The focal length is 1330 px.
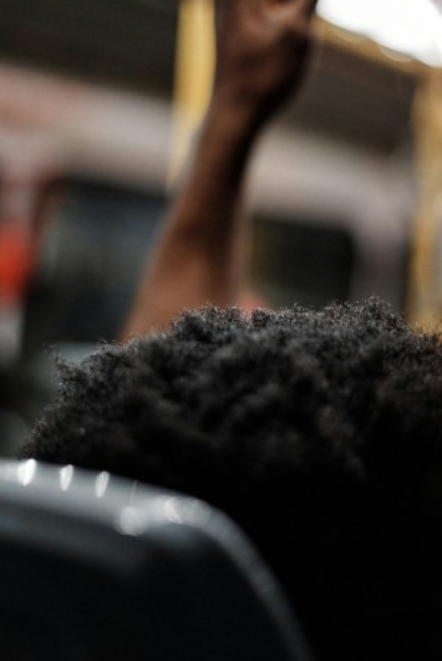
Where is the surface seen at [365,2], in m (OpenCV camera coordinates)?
(0.36, -0.82, 3.32)

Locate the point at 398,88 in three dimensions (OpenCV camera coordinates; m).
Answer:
(0.80, -1.10, 6.00)

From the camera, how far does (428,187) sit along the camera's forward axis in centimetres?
325

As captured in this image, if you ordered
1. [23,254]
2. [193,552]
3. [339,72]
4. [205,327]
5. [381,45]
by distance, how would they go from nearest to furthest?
1. [193,552]
2. [205,327]
3. [381,45]
4. [339,72]
5. [23,254]

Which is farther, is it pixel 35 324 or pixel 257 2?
pixel 35 324

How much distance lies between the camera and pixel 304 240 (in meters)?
7.95

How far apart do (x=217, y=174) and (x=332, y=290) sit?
650 centimetres

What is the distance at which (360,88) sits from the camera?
6.15 meters

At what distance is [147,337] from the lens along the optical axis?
0.93 meters

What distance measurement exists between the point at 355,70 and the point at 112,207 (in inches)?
86.6

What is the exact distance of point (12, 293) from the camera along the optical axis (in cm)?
698

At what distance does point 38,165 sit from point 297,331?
6118 mm

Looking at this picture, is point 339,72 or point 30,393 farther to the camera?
point 30,393

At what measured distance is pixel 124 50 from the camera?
6.00 metres

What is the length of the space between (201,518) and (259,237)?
22.9ft

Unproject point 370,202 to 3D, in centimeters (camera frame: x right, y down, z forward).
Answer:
(93, -79, 820)

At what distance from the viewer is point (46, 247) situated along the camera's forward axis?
23.3 feet

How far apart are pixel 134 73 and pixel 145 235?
36.9 inches

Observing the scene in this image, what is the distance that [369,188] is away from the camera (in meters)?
8.14

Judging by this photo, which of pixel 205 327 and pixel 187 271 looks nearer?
pixel 205 327

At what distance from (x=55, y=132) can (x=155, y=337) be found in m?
5.92

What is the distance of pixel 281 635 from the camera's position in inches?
23.8

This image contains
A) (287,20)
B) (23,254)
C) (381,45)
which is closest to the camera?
(287,20)
